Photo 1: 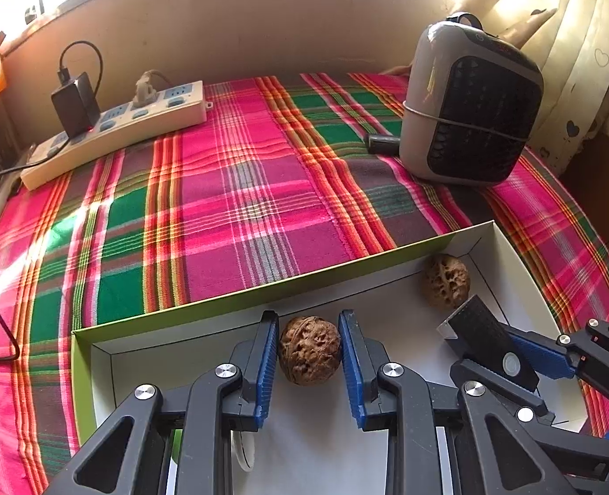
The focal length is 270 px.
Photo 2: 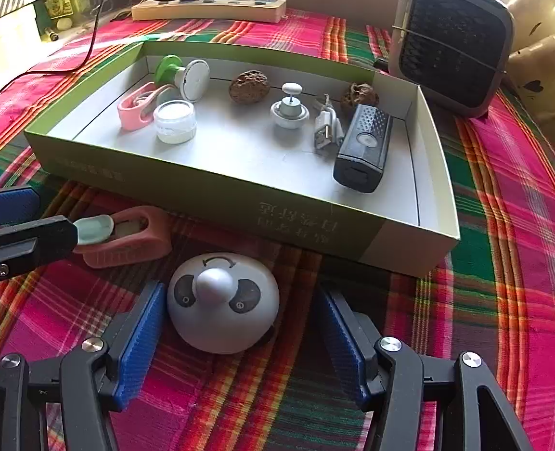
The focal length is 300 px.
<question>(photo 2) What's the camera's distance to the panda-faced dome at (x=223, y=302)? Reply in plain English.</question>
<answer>The panda-faced dome at (x=223, y=302) sits 101 mm from the camera.</answer>
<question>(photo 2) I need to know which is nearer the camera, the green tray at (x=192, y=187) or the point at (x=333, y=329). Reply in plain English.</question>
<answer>Of the green tray at (x=192, y=187) and the point at (x=333, y=329), the camera is closer to the point at (x=333, y=329).</answer>
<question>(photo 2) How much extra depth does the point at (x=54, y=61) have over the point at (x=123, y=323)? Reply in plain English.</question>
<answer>The depth gap between the point at (x=123, y=323) and the farther point at (x=54, y=61) is 189 mm.</answer>
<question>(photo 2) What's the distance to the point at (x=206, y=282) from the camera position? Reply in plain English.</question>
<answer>The point at (x=206, y=282) appears at a camera distance of 99 mm.</answer>
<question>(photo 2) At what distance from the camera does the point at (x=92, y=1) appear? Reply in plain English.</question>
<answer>The camera is separated from the point at (x=92, y=1) by 379 mm.</answer>
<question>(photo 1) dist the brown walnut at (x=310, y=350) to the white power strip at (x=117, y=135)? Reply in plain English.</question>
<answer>The distance separating the brown walnut at (x=310, y=350) and the white power strip at (x=117, y=135) is roughly 277 mm.</answer>
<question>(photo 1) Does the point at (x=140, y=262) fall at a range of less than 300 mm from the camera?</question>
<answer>Yep</answer>
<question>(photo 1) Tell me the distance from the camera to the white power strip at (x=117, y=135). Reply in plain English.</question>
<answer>Relative to the camera, the white power strip at (x=117, y=135) sits at a depth of 217 mm.</answer>
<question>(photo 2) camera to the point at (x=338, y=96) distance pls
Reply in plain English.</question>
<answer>The point at (x=338, y=96) appears at a camera distance of 218 mm.</answer>
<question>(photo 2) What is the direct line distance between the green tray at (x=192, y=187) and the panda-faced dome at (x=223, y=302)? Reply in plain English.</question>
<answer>The 3D distance between the green tray at (x=192, y=187) and the panda-faced dome at (x=223, y=302) comes to 52 mm.</answer>
